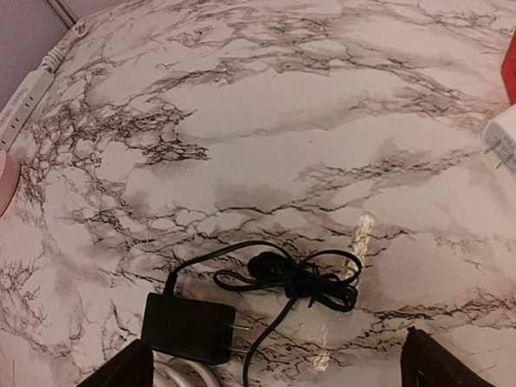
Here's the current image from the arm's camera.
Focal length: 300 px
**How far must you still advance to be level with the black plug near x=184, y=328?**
About 4.5 cm.

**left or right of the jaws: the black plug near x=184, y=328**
Left.

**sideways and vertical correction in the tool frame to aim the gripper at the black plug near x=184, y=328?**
Left 4.8 cm, then down 3.8 cm.

